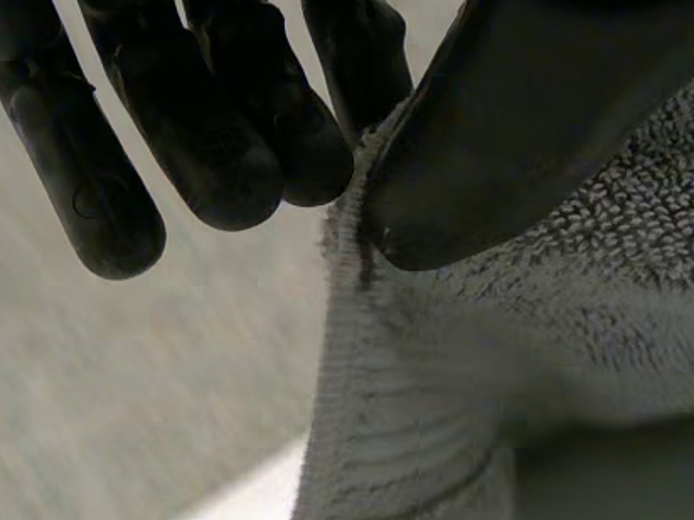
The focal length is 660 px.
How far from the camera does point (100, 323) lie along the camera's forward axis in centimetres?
56.8

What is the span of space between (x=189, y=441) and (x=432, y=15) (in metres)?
0.47

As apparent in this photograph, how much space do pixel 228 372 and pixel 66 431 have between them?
0.485 feet

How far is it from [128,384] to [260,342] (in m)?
0.12

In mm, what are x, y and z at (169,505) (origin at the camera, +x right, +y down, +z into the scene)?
(-160, 221, 582)

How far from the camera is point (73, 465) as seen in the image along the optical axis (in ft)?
1.84

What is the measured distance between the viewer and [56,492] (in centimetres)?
55.7

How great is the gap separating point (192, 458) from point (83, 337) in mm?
146

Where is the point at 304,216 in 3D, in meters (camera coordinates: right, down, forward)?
(-0.041, -0.041, 0.619)

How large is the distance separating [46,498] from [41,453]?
0.04 metres

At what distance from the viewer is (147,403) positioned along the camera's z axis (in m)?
0.58

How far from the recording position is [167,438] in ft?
1.91

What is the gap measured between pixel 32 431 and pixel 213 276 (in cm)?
20.4

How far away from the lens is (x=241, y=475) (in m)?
0.60

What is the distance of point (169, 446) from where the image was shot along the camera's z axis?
0.58m

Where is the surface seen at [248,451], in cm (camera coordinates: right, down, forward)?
(-9.1, 17.6, 60.1)

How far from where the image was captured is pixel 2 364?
21.52 inches

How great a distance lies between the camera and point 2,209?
0.55 meters
